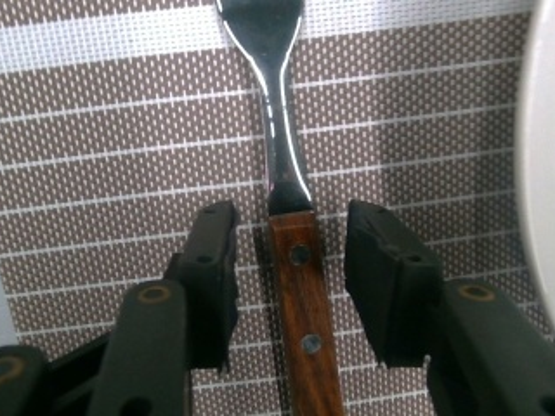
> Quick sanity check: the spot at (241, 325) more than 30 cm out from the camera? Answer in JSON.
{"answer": false}
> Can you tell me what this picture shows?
A metal utensil with a riveted wooden handle lies on a woven striped mat between two black gripper fingers, with the edge of a white object at the right.
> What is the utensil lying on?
It is lying on a woven brown and white striped mat.
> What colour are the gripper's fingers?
The gripper's fingers are black.
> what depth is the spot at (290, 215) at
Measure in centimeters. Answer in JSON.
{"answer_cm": 10.6}
